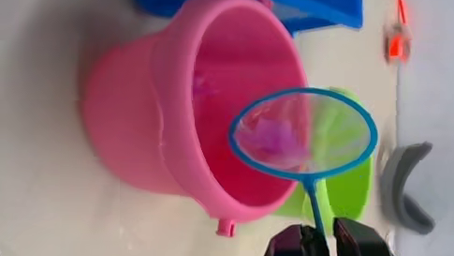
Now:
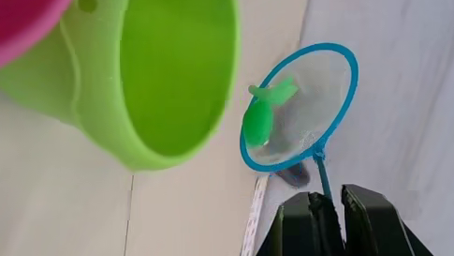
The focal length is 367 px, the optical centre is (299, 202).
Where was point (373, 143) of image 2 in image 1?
out of view
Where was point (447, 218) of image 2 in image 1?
out of view
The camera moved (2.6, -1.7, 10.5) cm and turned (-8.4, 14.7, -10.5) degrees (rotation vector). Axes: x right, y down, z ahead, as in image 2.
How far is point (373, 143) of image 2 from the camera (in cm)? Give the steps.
Match in image 1: out of view, so can't triangulate
Depth ~ 60.5 cm
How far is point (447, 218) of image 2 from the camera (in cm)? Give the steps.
Match in image 1: out of view, so can't triangulate
Depth ~ 60.9 cm
